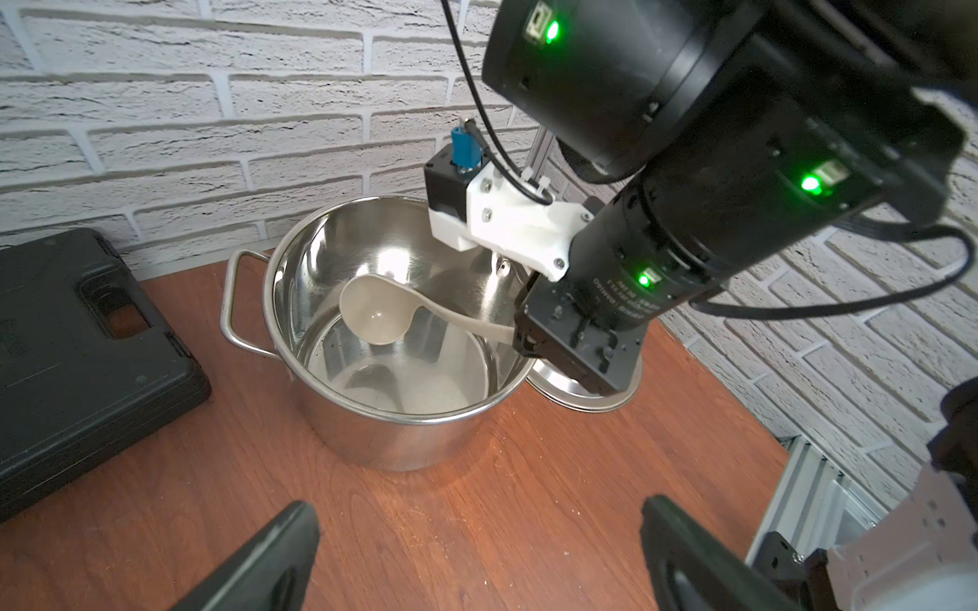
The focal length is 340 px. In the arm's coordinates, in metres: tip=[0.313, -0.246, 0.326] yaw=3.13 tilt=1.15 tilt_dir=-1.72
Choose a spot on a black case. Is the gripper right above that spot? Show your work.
Black case: at (93, 389)
Spot straight below the gripper: (386, 575)
Gap right in the picture ≈ -0.277 m
Gap up in the picture ≈ 0.121 m
Picture right, in the arm's axes = (cos(yaw), sin(yaw)) = (cos(3.13), sin(3.13)) = (-1.000, 0.012)
Picture up, in the arm's axes = (-sin(yaw), cos(yaw)) = (-0.012, -1.000)
Move = gap right * picture right + gap up * picture up = -0.277 * (-1.000, 0.012) + 0.121 * (-0.012, -1.000) = (0.276, -0.124) m
Target = tip + move = (0.313, -0.246) + (0.276, -0.124) = (0.589, -0.370) m
Length of the move = sqrt(0.276^2 + (-0.124)^2) = 0.303 m
Lined up (within 0.02 m)? 0.303 >= 0.02, so no
